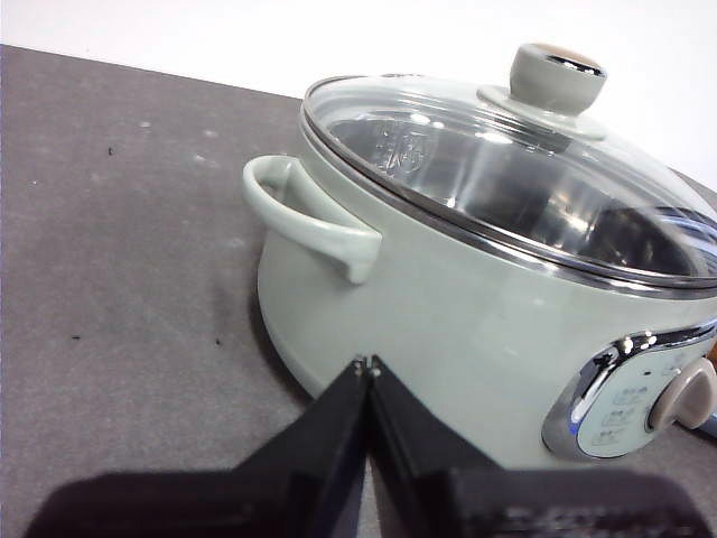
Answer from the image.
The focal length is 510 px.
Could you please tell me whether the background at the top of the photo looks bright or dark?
Bright, almost white
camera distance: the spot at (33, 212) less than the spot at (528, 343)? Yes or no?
No
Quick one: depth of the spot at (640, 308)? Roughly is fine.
Around 8 in.
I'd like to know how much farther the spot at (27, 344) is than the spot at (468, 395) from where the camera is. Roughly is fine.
Just about 2 in.
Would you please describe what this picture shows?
A pale electric cooking pot with a clear lid, a side handle and a control knob stands on a dark surface, with black gripper fingers in the foreground.
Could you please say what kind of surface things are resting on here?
They are resting on a dark grey surface with a few small specks and marks.
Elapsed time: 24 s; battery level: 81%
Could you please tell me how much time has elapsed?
24 seconds
